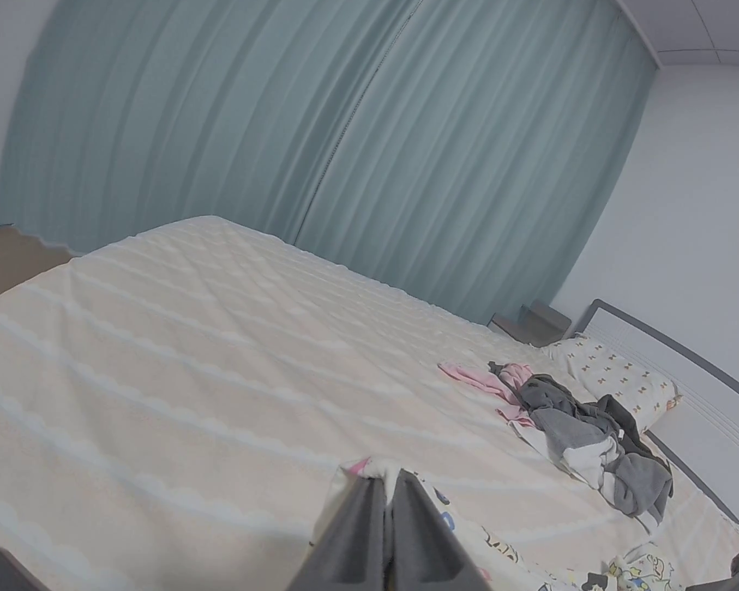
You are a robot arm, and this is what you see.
A string stretched from the surface at (192, 410) to the surface at (322, 460) would measure 13 centimeters.
The range from the camera to the surface at (308, 487) is 21 centimeters.
From where the picture was taken, the surface at (192, 410) is about 23 centimeters away.
